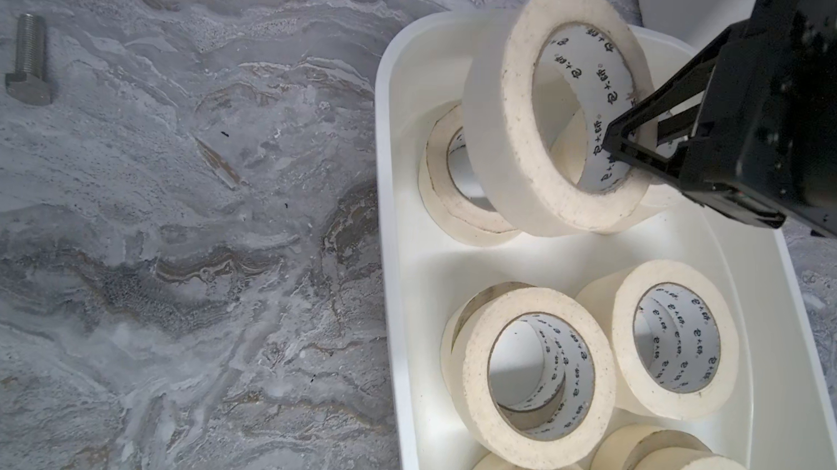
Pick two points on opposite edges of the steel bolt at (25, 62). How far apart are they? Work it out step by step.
Real span ≈ 6.7 cm
Edges: (20, 14), (30, 104)
Span in the image = √((30 − 20)² + (104 − 14)²) = 91 px
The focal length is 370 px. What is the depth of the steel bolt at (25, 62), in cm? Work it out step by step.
Depth = focal length × real span ÷ span in the image = 370 × 6.7 ÷ 91 = 27.2 cm
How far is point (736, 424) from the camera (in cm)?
33.5
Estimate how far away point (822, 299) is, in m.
0.426
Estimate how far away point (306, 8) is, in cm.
34.8
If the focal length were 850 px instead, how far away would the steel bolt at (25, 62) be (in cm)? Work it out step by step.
Depth = focal length × real span ÷ span in the image = 850 × 6.7 ÷ 91 = 62.6 cm
